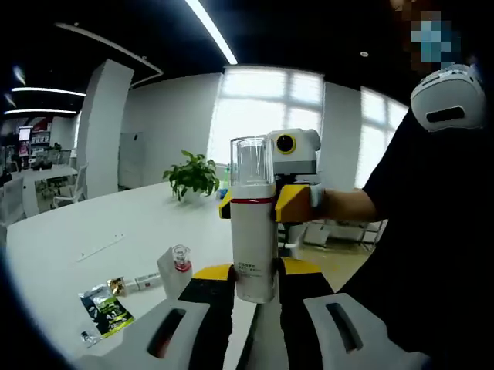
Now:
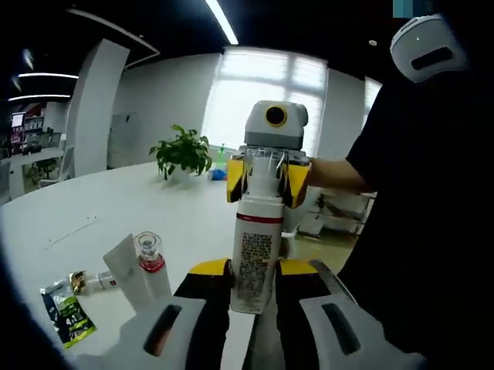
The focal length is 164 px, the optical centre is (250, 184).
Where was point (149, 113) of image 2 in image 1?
[156, 132]
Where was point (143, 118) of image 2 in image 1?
[151, 137]
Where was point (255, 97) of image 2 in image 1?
[256, 114]
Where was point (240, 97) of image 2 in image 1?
[242, 116]
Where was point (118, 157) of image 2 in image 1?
[128, 175]
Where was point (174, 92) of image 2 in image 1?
[179, 112]
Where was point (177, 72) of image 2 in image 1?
[181, 91]
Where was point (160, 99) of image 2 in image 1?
[165, 118]
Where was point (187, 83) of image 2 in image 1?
[191, 103]
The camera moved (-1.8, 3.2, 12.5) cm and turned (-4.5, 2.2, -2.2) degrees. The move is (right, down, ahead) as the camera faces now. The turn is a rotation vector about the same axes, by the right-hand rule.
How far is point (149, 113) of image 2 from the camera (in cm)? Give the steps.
Same point in image 1: (156, 132)
Lens distortion: too large to triangulate
Depth ≈ 241.1 cm
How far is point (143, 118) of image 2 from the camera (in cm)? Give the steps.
Same point in image 1: (151, 137)
Lens distortion: too large to triangulate
Depth ≈ 242.3 cm
